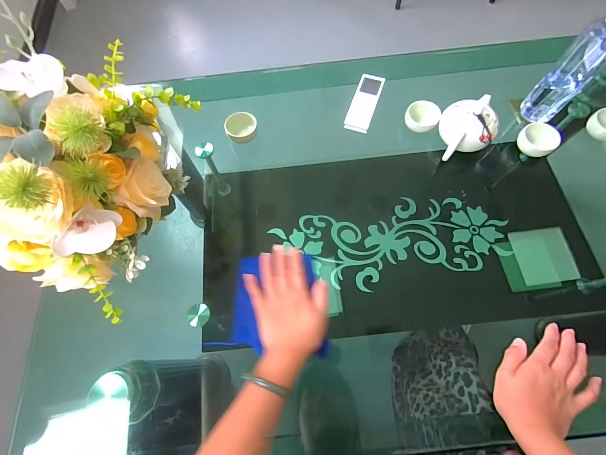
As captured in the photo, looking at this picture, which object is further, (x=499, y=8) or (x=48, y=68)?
(x=499, y=8)

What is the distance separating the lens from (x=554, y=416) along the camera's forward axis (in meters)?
0.352

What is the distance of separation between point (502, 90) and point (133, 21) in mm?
1824

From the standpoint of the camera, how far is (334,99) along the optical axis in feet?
2.730

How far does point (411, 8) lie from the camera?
5.155 feet

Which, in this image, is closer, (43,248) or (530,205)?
(43,248)

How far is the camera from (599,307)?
60.5 centimetres

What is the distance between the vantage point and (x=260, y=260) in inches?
17.85

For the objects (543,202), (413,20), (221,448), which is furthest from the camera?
(413,20)

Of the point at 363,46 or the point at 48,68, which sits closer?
the point at 48,68

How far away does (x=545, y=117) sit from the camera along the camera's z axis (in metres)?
0.552

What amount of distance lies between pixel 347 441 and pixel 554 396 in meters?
0.531

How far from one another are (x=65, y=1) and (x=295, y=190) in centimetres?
169.4

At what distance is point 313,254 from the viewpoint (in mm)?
637

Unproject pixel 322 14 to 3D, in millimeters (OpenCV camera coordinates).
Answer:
(101, -1160, 1657)

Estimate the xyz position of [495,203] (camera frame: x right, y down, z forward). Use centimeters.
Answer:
(52.5, -6.6, 83.0)

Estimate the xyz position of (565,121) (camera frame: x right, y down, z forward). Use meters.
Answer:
(0.510, -0.207, 0.599)

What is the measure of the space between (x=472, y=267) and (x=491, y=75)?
486mm

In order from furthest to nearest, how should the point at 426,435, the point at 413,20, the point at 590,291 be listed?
the point at 413,20 → the point at 590,291 → the point at 426,435

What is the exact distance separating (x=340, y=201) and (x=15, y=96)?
0.721 meters

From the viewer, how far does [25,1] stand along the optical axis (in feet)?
4.578

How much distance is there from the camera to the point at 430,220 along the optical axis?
2.182 feet

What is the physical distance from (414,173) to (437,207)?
19.3 cm
